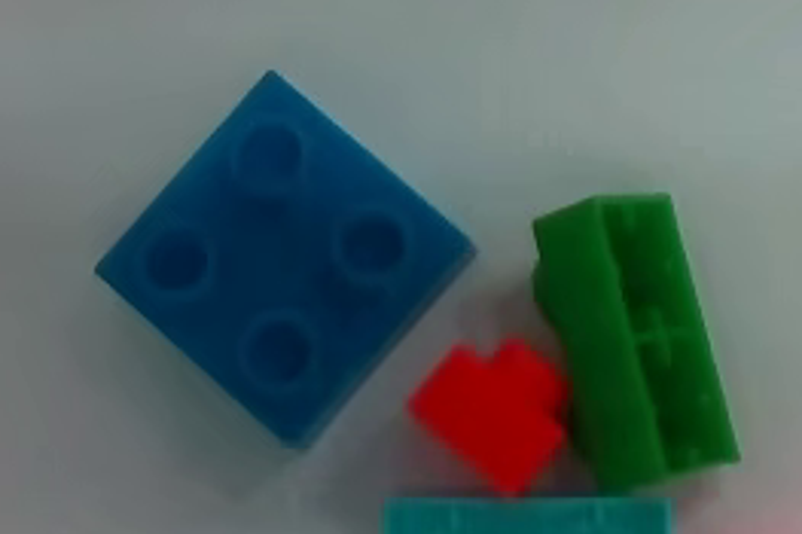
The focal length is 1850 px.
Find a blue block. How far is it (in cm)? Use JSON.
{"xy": [282, 257], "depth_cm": 20.6}
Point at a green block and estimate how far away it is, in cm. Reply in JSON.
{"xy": [614, 279], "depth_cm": 19.9}
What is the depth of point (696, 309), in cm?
20.5
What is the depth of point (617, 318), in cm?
19.7
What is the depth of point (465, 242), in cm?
20.5
